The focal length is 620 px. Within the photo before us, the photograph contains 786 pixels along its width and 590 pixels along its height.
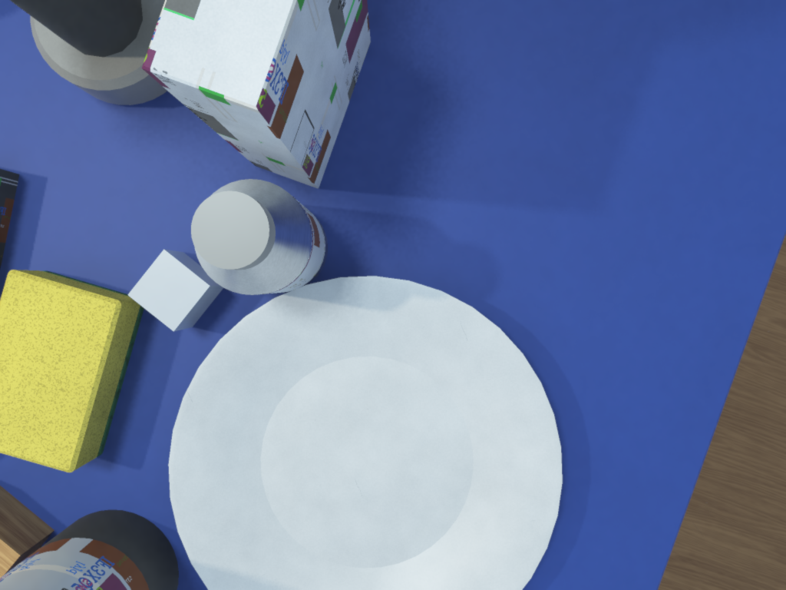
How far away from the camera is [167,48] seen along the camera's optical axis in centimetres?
19.2

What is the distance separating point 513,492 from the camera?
34.7 centimetres

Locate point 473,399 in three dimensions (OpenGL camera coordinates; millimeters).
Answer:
(46, -59, -352)

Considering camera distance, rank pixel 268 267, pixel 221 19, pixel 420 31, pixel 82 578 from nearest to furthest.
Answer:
pixel 221 19 → pixel 268 267 → pixel 82 578 → pixel 420 31

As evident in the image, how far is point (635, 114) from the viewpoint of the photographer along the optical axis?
0.357 metres

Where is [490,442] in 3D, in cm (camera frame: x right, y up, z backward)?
(5.5, -8.3, -35.2)

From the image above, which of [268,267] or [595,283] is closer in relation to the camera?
[268,267]

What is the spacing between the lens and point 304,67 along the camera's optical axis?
23.1 cm

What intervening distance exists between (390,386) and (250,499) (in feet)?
0.334

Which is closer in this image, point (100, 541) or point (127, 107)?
point (100, 541)

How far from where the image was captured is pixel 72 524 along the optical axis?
350 mm

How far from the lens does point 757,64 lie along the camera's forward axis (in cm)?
35.6

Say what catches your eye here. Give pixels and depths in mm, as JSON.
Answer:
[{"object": "plate", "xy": [365, 447], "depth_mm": 356}, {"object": "box", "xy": [265, 74], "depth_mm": 193}]

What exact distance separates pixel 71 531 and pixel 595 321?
0.308 m

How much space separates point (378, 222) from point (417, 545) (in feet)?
0.612

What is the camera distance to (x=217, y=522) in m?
0.345

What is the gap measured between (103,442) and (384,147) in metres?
0.232

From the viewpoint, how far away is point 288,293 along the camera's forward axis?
33.4 cm
